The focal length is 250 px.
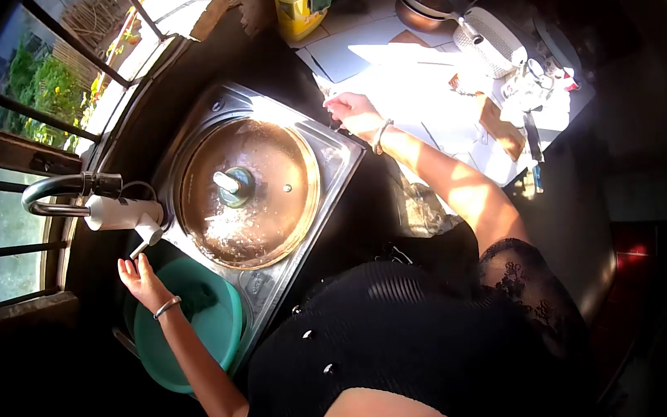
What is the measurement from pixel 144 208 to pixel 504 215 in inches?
23.57

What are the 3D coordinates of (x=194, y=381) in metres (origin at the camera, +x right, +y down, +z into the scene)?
(-0.212, 0.252, 0.268)

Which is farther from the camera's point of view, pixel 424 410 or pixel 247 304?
pixel 247 304

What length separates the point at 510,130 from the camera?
0.571 m

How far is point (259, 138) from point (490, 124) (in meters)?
0.585

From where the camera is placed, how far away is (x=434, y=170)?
32.8 cm

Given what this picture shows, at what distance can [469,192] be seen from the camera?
0.307m

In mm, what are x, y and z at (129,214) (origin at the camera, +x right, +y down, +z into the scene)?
(-383, 7, 360)

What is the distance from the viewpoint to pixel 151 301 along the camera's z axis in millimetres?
288

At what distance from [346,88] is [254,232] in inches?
15.43

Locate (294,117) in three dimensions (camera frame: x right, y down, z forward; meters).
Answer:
(-0.085, -0.196, 0.520)

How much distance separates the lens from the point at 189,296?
596mm

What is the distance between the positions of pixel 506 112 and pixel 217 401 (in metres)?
0.961

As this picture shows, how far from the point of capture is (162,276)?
595 millimetres

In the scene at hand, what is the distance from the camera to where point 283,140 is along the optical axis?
0.508 m

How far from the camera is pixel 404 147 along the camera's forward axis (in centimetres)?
33.9

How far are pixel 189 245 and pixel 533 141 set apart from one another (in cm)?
100.6

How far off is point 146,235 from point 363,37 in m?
0.695

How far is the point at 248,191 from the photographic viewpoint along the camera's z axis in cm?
45.8
